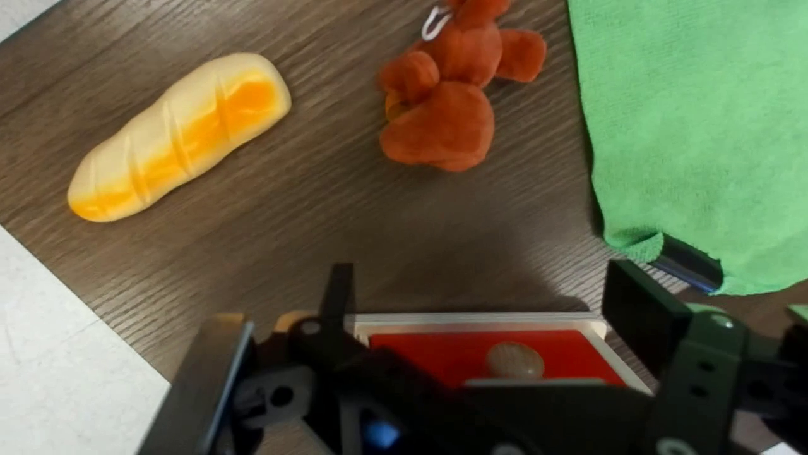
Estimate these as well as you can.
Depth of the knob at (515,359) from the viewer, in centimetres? 20 centimetres
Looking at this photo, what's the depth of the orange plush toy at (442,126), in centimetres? 18 centimetres
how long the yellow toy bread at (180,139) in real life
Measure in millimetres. 102 millimetres
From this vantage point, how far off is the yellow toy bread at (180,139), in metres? 0.18 metres
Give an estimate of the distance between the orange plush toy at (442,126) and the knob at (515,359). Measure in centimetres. 10 centimetres
